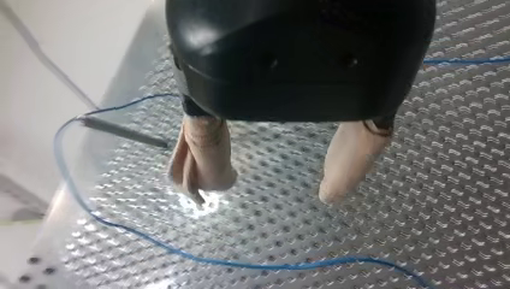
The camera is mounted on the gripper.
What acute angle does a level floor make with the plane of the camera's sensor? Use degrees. 16 degrees
